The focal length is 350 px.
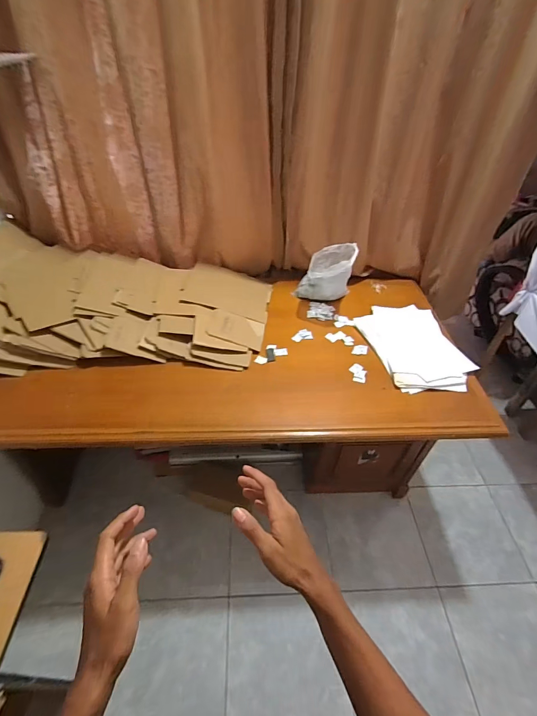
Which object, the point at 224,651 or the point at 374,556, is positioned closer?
the point at 224,651

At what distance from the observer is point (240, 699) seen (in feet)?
3.613

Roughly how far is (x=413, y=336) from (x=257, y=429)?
653mm

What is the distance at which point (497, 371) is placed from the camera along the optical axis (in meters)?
2.102

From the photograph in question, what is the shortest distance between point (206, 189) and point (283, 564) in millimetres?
1150

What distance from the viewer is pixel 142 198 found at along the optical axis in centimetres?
126.8

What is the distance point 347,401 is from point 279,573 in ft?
2.297

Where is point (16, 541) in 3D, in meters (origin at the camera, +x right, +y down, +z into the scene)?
(-0.536, 0.391, 0.756)

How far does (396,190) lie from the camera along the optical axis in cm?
124.4

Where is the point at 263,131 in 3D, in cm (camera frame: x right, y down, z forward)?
(-1.5, -68.4, 107.2)

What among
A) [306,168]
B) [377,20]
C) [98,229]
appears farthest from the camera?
[98,229]

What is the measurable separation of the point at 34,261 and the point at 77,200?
0.266 metres

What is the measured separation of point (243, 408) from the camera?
1.039 m

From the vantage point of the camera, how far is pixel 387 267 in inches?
58.66

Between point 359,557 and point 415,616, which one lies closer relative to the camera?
point 415,616

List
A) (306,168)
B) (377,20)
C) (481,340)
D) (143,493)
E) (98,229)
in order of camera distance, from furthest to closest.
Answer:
(481,340)
(143,493)
(98,229)
(306,168)
(377,20)

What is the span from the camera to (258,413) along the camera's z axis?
3.382ft

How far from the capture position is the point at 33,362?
3.491 ft

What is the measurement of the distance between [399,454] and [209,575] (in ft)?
2.778

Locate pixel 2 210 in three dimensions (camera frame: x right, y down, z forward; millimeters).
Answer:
(-926, -513, 1237)

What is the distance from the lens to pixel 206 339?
1.140m

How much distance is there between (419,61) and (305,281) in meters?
0.701

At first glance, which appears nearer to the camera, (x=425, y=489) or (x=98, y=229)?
(x=98, y=229)
